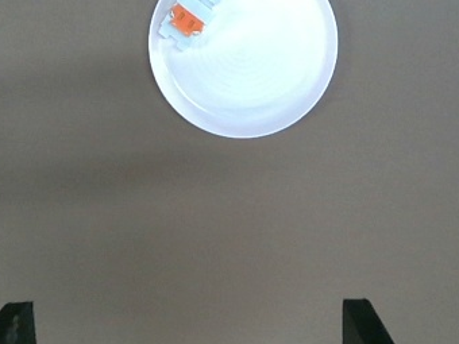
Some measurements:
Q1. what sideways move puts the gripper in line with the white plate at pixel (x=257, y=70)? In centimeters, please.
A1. Right: 4.8 cm.

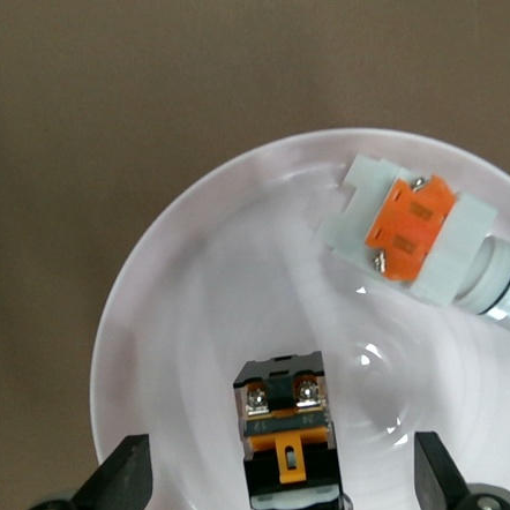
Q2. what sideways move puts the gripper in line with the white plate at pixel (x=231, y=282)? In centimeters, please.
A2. Left: 1.9 cm.

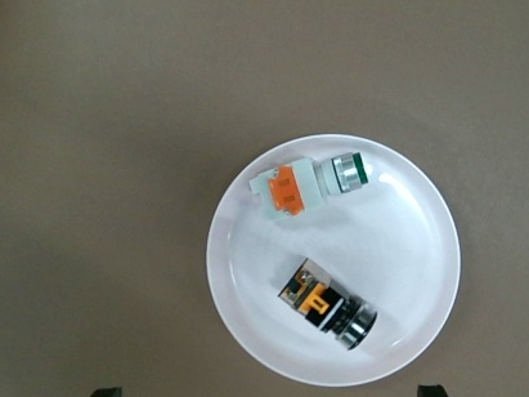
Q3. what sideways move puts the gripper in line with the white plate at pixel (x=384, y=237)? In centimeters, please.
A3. Right: 7.3 cm.

